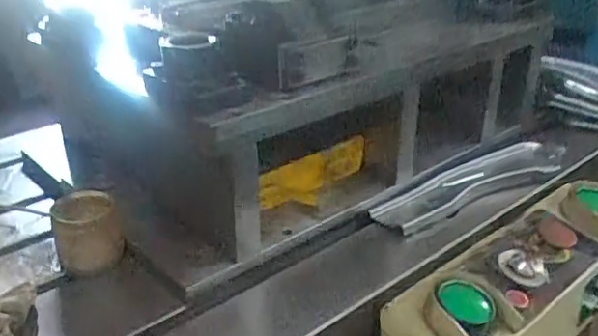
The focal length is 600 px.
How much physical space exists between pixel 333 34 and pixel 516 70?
17.08 inches

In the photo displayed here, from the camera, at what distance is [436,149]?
1.030 m

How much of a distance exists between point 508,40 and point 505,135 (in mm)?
182

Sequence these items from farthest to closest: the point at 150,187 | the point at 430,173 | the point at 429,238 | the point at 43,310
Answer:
the point at 150,187, the point at 430,173, the point at 429,238, the point at 43,310

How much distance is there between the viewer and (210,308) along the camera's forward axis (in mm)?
739

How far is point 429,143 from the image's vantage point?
1.025 metres

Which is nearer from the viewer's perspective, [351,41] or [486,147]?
[351,41]

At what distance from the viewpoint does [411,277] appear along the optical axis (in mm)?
808

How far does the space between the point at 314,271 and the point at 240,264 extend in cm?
11.0

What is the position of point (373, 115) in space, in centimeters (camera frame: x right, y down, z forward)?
(11.5, -8.2, 93.7)

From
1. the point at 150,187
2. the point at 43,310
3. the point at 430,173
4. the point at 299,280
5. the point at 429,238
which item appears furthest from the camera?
the point at 150,187

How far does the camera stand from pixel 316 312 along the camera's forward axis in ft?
2.597

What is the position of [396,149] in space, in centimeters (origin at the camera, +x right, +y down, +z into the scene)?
(17.1, -3.3, 106.0)

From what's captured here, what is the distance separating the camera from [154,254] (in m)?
0.800

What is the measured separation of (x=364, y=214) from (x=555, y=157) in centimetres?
41.7

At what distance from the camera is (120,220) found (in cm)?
77.7

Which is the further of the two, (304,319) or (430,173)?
(430,173)

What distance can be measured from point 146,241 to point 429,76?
0.515m

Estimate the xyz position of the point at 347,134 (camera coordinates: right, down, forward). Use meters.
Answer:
(0.074, -0.051, 0.927)

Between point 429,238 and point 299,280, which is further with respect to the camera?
point 429,238

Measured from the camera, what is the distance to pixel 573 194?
1.009 metres

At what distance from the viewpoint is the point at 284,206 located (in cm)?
87.0

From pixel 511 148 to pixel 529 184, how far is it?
132 millimetres
